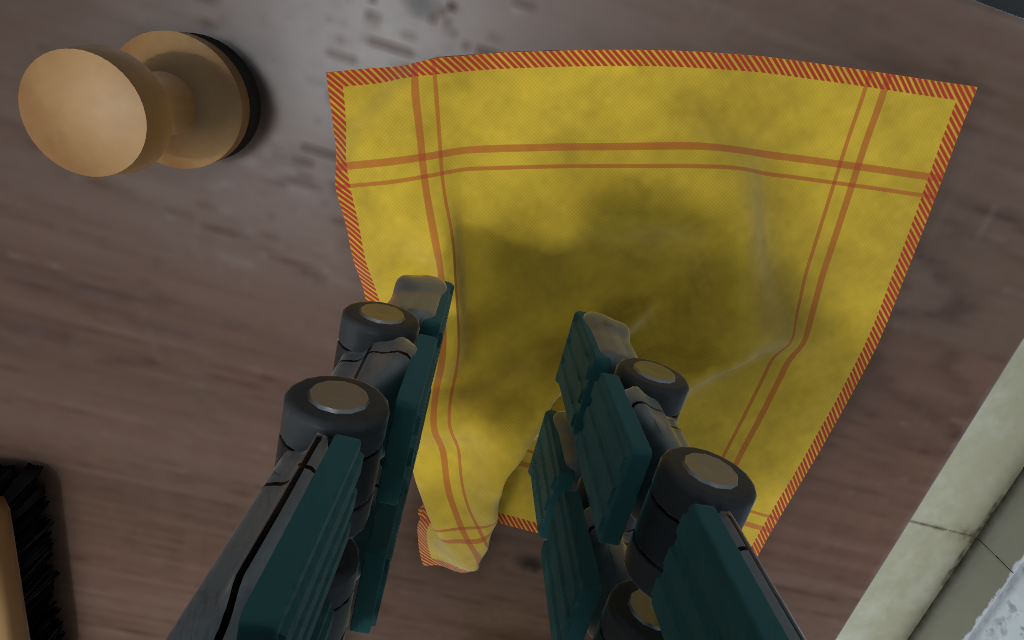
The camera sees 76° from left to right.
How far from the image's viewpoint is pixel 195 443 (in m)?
0.241

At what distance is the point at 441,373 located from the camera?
0.225 meters

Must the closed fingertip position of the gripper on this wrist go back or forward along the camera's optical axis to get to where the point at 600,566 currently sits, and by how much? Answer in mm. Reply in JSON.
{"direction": "back", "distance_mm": 24}

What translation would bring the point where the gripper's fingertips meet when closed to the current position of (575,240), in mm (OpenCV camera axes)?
(25, -48, 63)

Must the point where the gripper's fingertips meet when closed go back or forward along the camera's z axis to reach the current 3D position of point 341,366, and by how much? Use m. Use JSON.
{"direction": "back", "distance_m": 0.033}

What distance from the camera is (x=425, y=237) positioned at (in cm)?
20.6

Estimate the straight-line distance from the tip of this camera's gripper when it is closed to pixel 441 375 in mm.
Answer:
80

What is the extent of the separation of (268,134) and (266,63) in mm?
20

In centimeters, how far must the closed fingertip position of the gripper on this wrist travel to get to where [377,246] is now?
8.5

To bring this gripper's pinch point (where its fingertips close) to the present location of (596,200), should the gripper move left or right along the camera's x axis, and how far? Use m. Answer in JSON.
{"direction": "right", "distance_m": 0.031}

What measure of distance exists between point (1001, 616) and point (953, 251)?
1391mm

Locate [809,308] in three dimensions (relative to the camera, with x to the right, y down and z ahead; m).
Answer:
(0.103, -0.004, 0.227)

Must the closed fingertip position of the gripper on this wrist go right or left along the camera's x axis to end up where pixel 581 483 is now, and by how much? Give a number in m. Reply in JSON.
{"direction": "right", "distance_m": 0.019}

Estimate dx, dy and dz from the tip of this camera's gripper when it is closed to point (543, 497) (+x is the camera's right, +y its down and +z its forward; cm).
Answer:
(1.1, 1.8, 0.4)

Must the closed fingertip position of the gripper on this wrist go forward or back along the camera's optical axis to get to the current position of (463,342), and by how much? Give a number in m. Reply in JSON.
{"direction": "forward", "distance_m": 0.075}

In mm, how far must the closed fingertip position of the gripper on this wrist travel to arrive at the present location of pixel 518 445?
69

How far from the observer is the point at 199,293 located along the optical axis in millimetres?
220

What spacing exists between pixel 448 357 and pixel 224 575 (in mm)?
155

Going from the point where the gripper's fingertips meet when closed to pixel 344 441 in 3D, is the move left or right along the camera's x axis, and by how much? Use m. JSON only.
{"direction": "left", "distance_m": 0.018}

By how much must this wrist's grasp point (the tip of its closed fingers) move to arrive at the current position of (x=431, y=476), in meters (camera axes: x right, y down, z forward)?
(-0.024, 0.031, 0.080)
